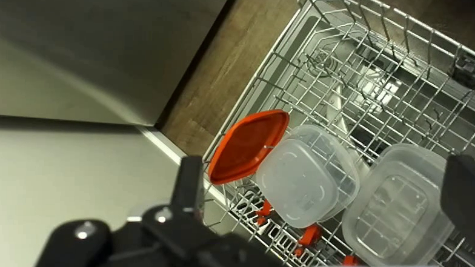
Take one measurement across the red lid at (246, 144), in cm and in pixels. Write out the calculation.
True size ≈ 17.4 cm
Opposite edges: (215, 183), (275, 109)
Apparent size = √((275 − 215)² + (183 − 109)²) = 95 px
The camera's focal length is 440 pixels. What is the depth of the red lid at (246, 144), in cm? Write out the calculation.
Distance = focal length × true size / apparent size = 440 × 17.4 / 95 = 80.6 cm
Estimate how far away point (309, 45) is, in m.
1.183
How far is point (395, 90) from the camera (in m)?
0.997
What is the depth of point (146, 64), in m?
1.278
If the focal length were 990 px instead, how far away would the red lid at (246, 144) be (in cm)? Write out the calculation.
Distance = focal length × true size / apparent size = 990 × 17.4 / 95 = 181.3 cm
